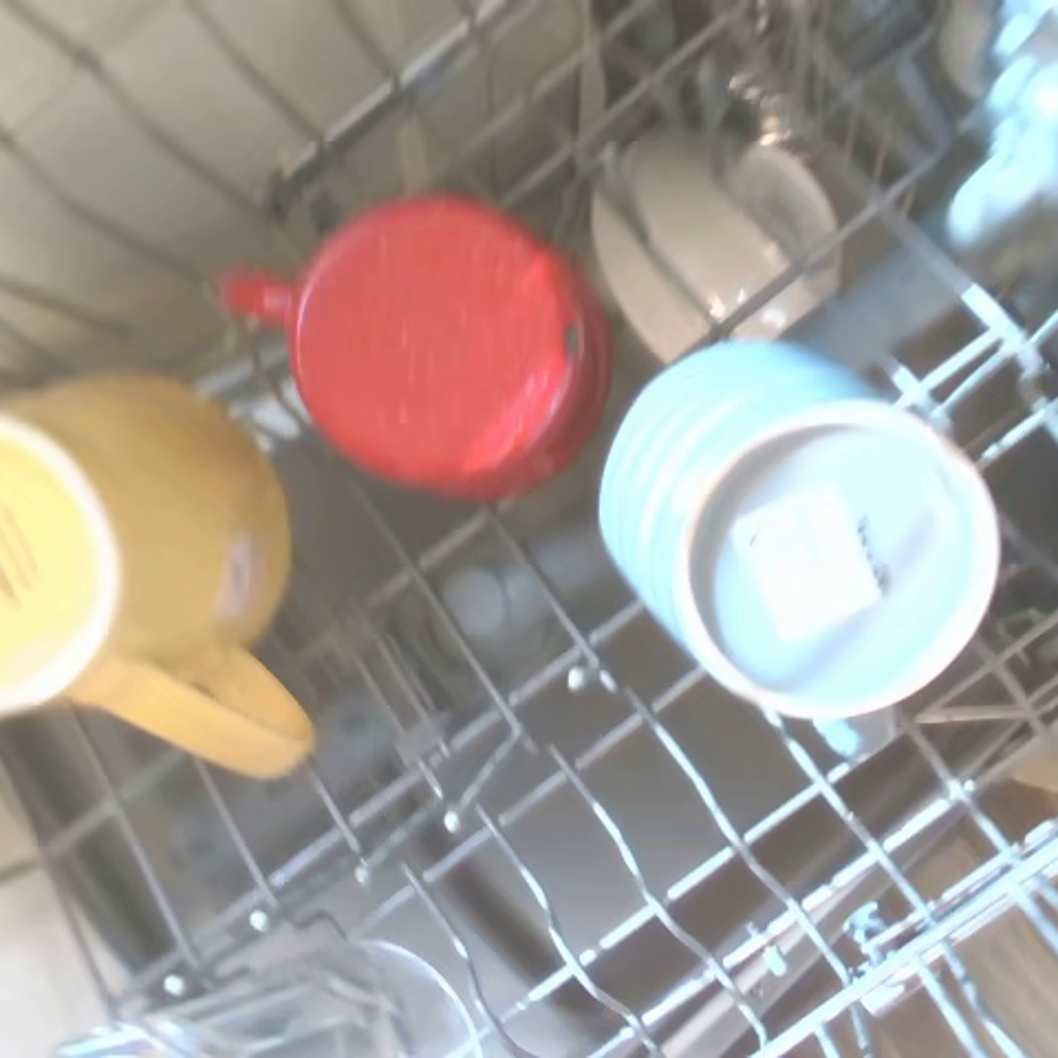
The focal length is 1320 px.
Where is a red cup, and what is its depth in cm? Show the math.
Location: (446, 340)
Opposite edges: (317, 429), (559, 256)
Size in pixels = √((559 - 317)² + (429 - 256)²) = 297 px
Physical size ≈ 7.9 cm
Distance from the camera = focal length × physical size / size in pixels = 1320 × 7.9 / 297 = 35.1 cm
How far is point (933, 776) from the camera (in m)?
0.415
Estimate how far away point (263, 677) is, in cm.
41.9
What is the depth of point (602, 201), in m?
0.444
